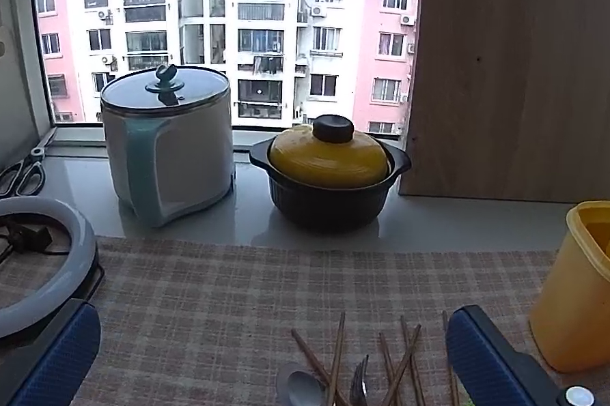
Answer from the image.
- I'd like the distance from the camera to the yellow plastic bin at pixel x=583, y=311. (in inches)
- Roughly 11.0 in from the viewpoint.
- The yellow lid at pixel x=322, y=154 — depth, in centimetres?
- I'd say 47.9 cm.
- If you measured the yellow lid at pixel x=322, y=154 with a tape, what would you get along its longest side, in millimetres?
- It comes to about 144 mm.
